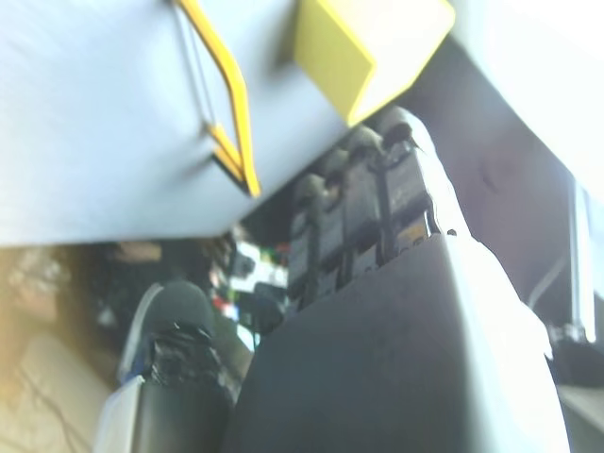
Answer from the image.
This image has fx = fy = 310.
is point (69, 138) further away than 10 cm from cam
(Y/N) Y
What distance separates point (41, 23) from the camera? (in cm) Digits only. 17
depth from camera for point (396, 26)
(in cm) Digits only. 28
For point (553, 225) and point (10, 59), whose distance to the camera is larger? point (553, 225)
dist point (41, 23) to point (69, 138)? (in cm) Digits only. 9
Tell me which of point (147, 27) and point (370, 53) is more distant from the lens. point (370, 53)
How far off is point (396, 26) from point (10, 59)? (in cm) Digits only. 28
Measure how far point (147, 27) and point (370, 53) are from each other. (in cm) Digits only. 17
